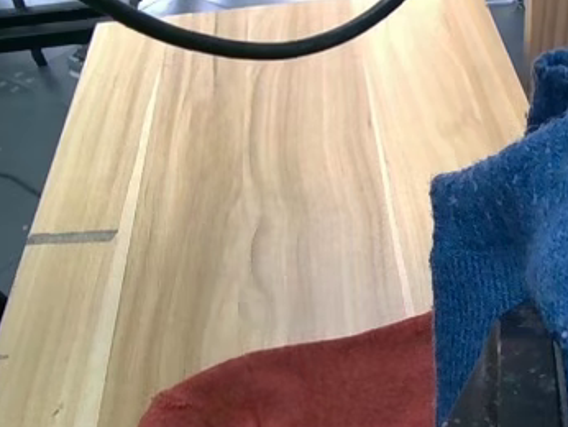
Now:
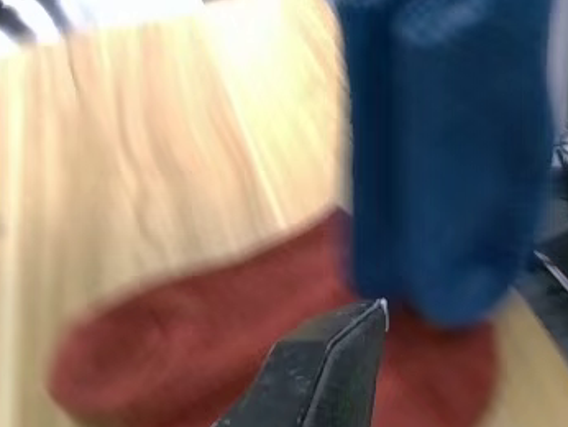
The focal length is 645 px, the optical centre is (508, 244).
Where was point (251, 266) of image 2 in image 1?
[366, 356]
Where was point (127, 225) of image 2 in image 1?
[238, 261]
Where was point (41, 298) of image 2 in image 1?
[135, 338]
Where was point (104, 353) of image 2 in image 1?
out of view
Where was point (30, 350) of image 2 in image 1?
[112, 406]
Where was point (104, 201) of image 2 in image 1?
[220, 224]
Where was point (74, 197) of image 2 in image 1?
[191, 214]
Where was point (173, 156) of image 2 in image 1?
[300, 181]
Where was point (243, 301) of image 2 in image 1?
[350, 403]
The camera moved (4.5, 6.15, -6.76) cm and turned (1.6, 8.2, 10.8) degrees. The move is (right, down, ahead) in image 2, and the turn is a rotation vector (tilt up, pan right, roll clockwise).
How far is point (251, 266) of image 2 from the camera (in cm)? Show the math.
Match in image 1: (366, 356)
Lens distortion: small
Corrected for the turn = (366, 356) rotated by (-1.6, -8.2, -10.8) degrees = (292, 414)
Shift in y = 414 − 266 = 148 px
Pixels from centre = 414 − 244 = 170 px
Depth = (focal length × move down − pixels from centre × move ahead) / shift = (645 × 6.15 − 170 × (-6.76)) / 148 = (3966.75 − (-1149.2)) / 148 = 5115.95 / 148 = 34.6 cm
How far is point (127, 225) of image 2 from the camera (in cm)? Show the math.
Match in image 1: (238, 261)
Lens distortion: small
Corrected for the turn = (238, 261) rotated by (-1.6, -8.2, -10.8) degrees = (132, 344)
Shift in y = 344 − 225 = 119 px
Pixels from centre = 344 − 244 = 100 px
Depth = (focal length × move down − pixels from centre × move ahead) / shift = (645 × 6.15 − 100 × (-6.76)) / 119 = (3966.75 − (-676)) / 119 = 4642.75 / 119 = 39.0 cm
